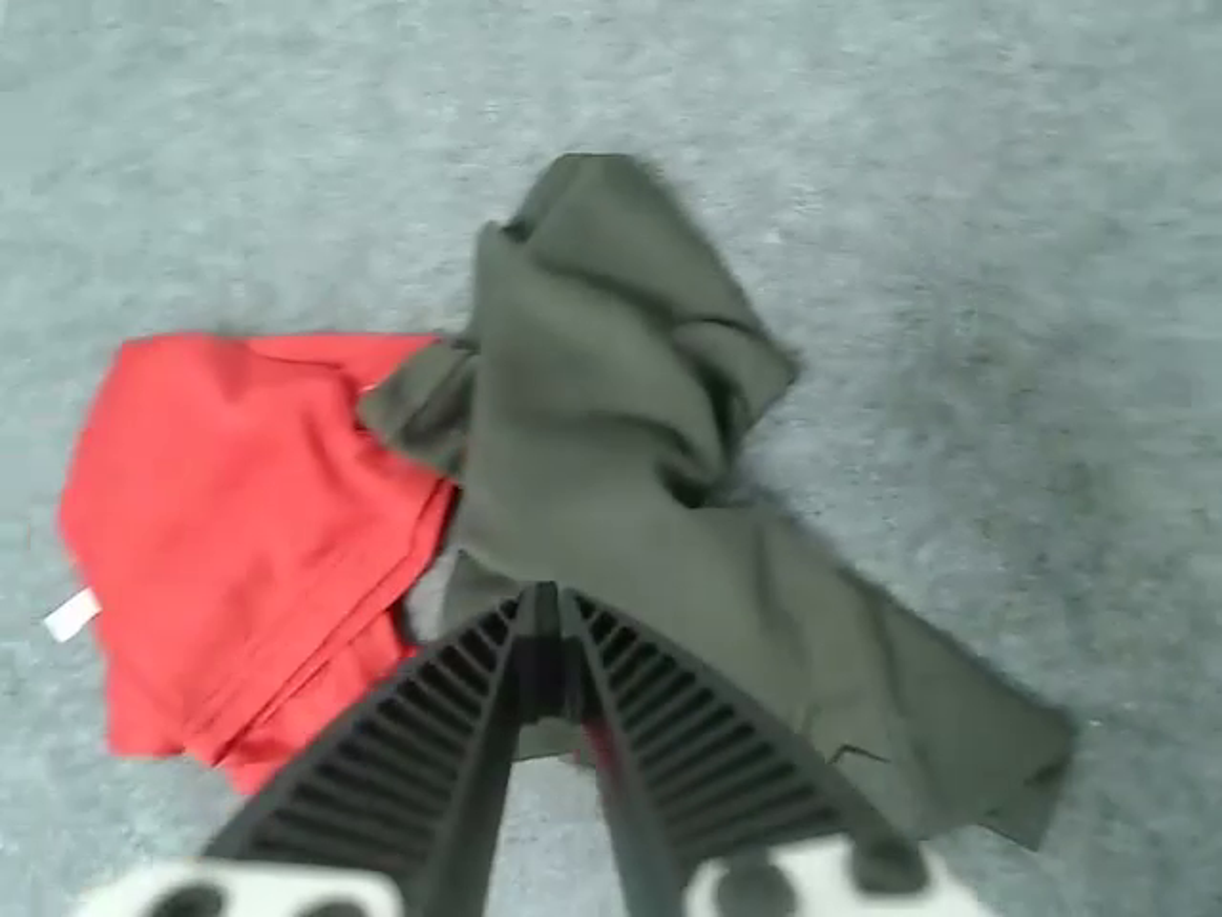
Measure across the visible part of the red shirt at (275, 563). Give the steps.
Actual size: about 13.9 cm
Edge pixels: (73, 562), (428, 565)
Size in the image = sqrt((428 - 73)^2 + (565 - 562)^2) = 355 px
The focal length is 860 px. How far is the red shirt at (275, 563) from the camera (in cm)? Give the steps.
Distance = focal length * actual size / size in the image = 860 * 13.9 / 355 = 33.7 cm
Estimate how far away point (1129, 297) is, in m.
0.307
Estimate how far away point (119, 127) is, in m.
0.414
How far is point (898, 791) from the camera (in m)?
0.282
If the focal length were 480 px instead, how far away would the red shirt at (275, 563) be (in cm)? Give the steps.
Distance = focal length * actual size / size in the image = 480 * 13.9 / 355 = 18.8 cm
